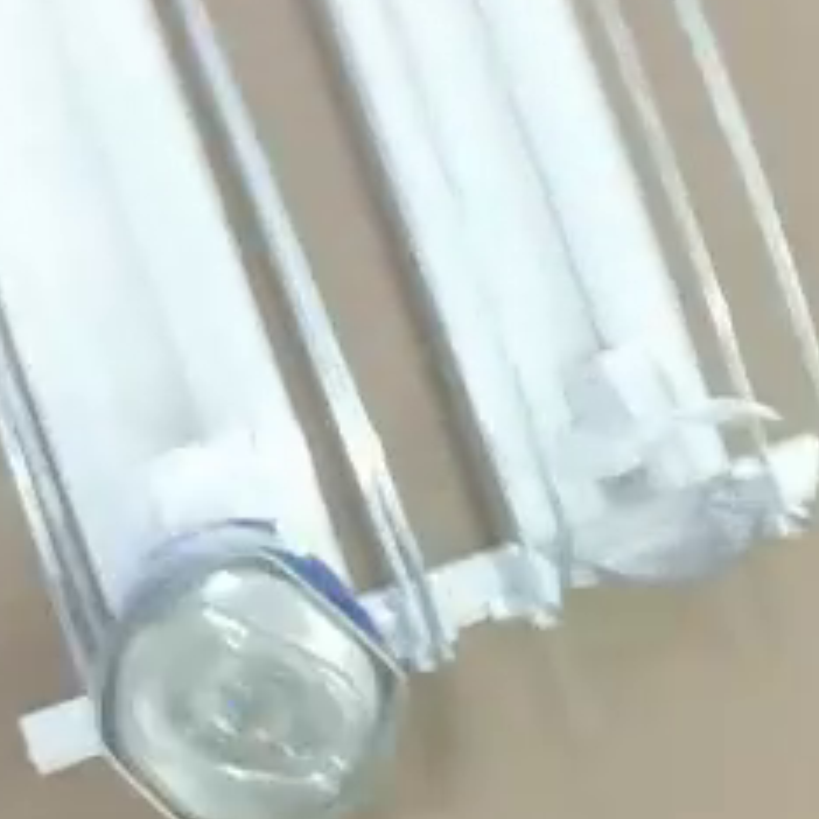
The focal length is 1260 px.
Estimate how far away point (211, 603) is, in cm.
21.2
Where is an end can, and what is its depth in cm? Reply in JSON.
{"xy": [243, 715], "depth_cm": 21.4}
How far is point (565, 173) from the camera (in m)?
0.344
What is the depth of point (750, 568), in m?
0.371
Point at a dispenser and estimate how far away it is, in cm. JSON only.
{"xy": [64, 152], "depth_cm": 32.8}
